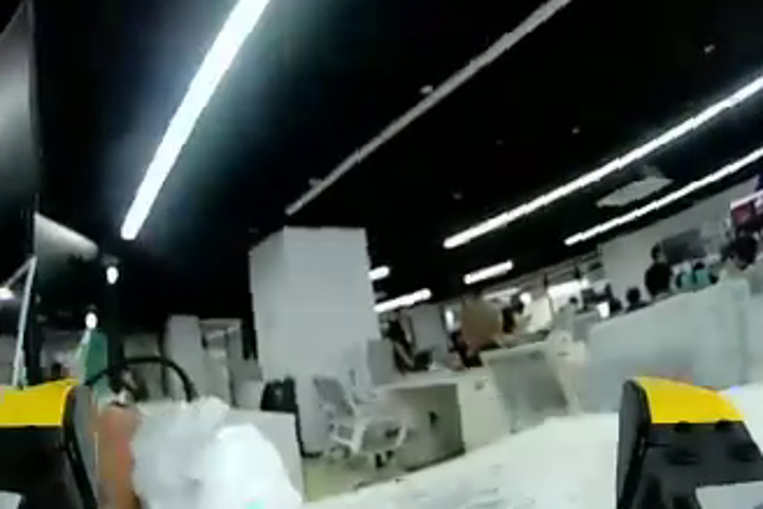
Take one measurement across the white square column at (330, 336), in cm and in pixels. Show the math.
Physical size ≈ 109.8 cm
Endpoints: (259, 345), (377, 331)
Apparent size = √((377 − 259)² + (345 − 331)²) = 119 px
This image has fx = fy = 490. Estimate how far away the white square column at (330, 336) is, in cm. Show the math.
Distance from the camera = focal length × physical size / apparent size = 490 × 109.8 / 119 = 452.1 cm
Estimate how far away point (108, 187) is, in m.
3.835
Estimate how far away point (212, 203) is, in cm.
446.0
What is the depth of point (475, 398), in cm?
269.4
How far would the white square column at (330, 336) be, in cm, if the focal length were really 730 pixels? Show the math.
Distance from the camera = focal length × physical size / apparent size = 730 × 109.8 / 119 = 673.6 cm
